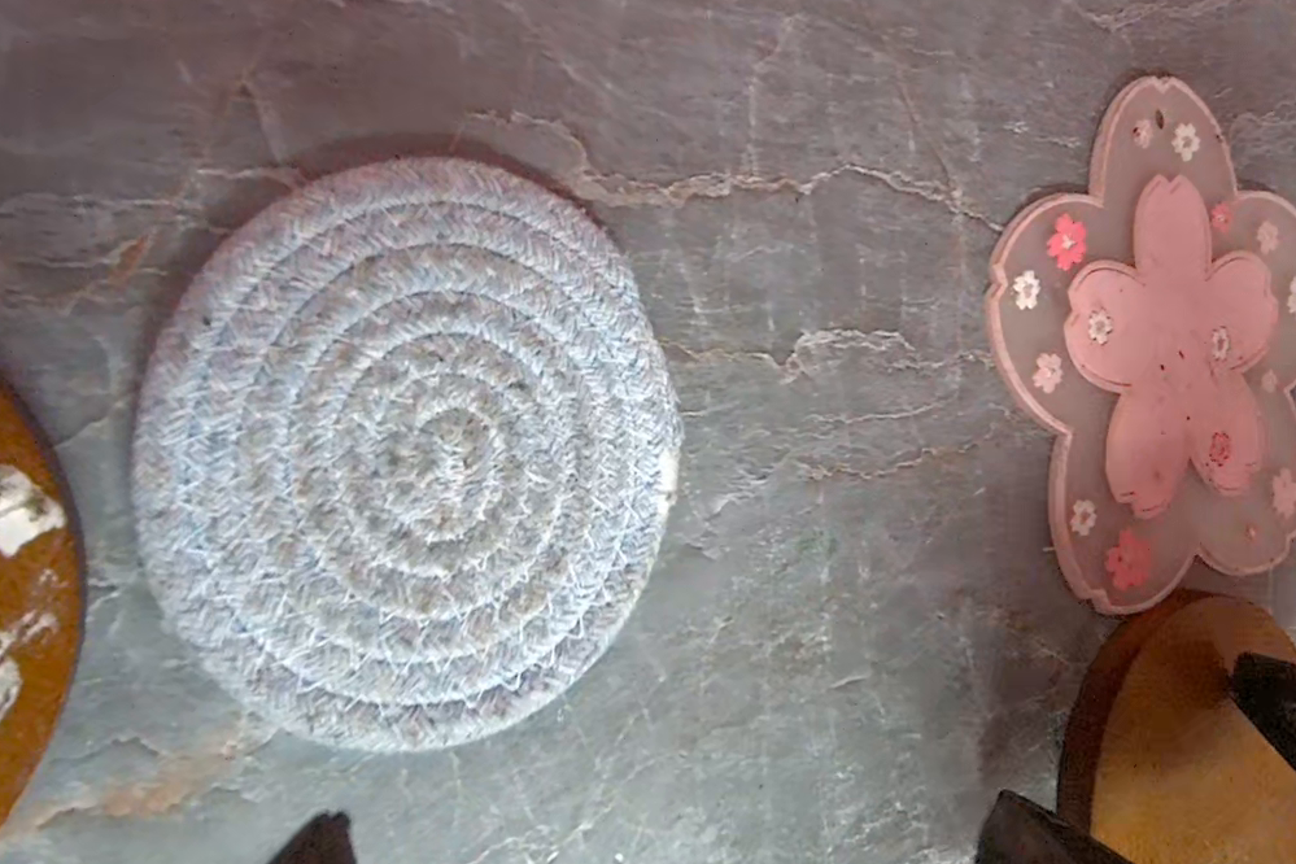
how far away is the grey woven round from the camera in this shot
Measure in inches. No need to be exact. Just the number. 7
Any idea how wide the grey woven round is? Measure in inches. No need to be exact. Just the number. 4
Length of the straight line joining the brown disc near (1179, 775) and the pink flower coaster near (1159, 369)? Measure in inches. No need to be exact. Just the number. 4
